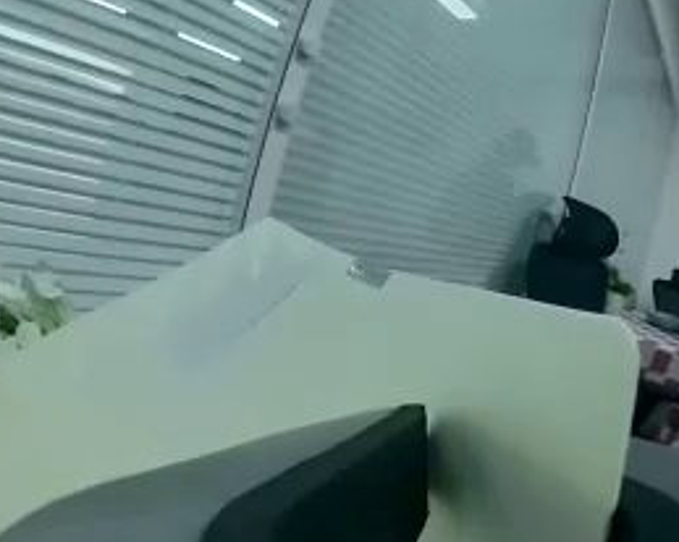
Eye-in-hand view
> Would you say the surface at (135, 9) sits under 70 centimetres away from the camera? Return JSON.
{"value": true}
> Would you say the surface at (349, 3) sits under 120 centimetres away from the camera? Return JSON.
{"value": true}
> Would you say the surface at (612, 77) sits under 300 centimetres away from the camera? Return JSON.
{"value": true}
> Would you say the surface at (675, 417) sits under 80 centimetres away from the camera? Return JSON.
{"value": false}
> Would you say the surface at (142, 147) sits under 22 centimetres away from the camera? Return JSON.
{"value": false}
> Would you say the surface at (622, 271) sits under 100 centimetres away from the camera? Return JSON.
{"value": false}
